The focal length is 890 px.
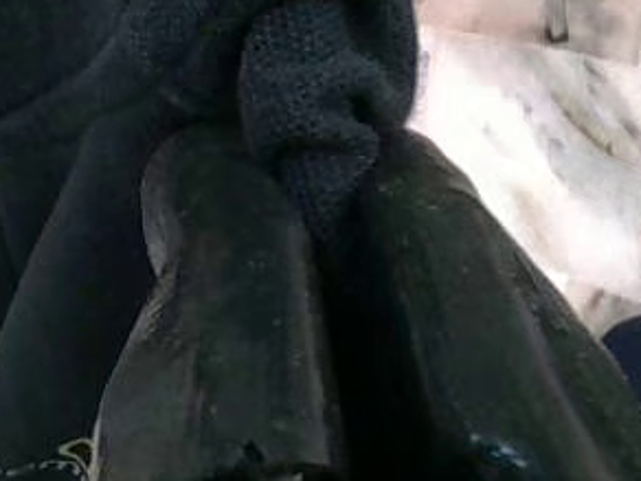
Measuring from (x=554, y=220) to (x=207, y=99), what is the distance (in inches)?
40.86

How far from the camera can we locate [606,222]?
1105 millimetres

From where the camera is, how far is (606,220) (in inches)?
43.56

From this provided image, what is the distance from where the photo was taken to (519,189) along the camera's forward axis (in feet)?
3.547

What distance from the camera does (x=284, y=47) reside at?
75 mm

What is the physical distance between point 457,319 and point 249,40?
0.105ft

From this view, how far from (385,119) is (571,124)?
3.633 ft

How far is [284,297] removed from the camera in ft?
0.201

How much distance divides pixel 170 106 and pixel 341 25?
0.072 feet

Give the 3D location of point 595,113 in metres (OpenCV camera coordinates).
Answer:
(0.345, -0.163, 1.153)

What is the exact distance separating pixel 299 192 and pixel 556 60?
1.153 metres

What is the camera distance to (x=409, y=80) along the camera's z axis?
0.282ft

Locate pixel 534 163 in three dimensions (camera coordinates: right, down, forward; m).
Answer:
(0.255, -0.095, 1.100)

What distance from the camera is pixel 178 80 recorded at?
0.086 metres

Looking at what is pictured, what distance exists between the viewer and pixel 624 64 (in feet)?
3.920

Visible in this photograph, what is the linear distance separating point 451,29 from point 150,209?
1099 millimetres

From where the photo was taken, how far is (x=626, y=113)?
116.9 cm

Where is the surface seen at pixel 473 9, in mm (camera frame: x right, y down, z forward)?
(194, -298, 1149)
